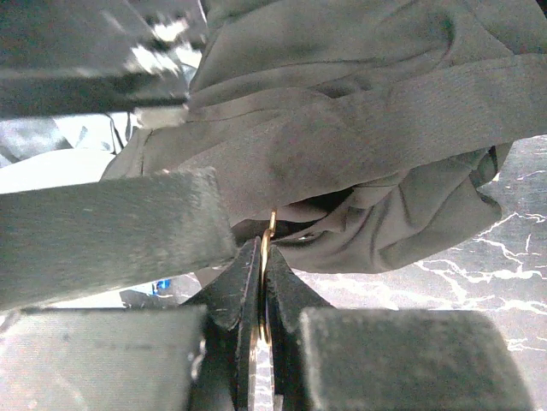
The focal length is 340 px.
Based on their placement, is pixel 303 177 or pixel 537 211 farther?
pixel 537 211

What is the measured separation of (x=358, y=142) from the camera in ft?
0.569

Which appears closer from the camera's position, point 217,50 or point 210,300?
point 210,300

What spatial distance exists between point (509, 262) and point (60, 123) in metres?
0.521

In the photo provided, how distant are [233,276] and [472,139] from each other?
15.0cm

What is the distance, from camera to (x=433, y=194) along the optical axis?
1.011ft

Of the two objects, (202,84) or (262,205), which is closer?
(262,205)

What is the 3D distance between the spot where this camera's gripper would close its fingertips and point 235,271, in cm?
4.5

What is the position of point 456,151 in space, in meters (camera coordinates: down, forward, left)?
(-0.030, 0.175, -0.100)

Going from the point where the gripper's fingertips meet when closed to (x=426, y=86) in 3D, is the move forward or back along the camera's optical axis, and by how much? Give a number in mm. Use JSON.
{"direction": "forward", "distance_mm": 26}

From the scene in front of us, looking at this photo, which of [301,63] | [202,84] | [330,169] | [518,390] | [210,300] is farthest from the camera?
[202,84]

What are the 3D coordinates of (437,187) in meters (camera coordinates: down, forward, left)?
(-0.018, 0.305, -0.156)

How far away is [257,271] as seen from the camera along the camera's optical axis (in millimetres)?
113

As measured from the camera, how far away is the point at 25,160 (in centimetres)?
38.0

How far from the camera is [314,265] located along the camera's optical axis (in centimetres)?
39.1

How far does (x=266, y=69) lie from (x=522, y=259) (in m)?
0.293

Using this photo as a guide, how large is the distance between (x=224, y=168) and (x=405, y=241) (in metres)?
0.225

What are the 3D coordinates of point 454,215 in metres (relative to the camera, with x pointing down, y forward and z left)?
(0.007, 0.311, -0.175)

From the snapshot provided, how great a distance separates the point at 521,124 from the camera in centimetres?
17.8

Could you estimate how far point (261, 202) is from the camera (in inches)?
7.00

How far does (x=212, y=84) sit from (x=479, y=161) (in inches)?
9.82

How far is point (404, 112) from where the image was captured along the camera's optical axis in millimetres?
176

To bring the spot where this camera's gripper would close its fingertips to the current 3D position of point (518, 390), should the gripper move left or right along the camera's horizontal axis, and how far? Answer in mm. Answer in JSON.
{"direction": "right", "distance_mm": 24}

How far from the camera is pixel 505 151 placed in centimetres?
28.4

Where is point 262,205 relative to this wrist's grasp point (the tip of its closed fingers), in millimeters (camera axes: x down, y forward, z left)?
(-20, 28, 0)

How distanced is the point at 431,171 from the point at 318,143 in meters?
0.179

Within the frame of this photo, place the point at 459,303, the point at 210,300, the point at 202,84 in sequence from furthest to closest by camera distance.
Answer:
the point at 459,303
the point at 202,84
the point at 210,300
